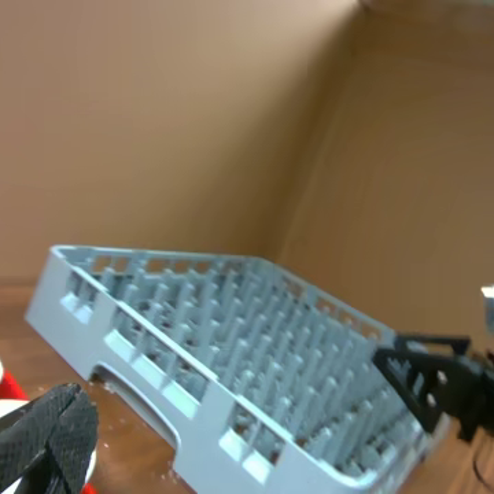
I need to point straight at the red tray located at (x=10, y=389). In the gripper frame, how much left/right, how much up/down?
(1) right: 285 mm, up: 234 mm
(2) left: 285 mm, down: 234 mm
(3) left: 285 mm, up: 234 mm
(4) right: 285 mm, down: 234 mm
2

